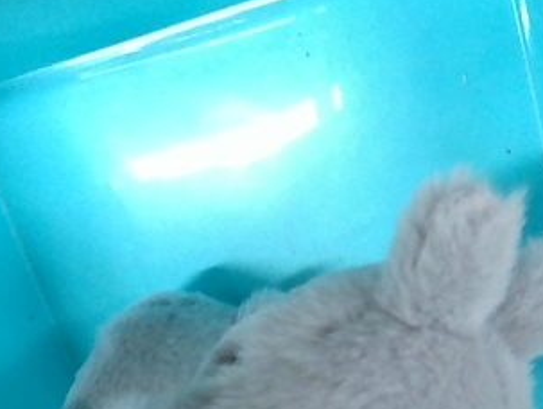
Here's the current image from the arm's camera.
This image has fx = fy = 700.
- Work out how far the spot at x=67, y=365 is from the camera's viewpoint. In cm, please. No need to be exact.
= 32
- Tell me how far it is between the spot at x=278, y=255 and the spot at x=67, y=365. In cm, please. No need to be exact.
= 11
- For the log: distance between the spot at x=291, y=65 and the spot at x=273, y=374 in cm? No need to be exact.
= 17
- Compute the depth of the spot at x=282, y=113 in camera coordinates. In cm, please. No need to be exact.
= 27
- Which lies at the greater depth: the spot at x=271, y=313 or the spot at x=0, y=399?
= spot at x=0, y=399
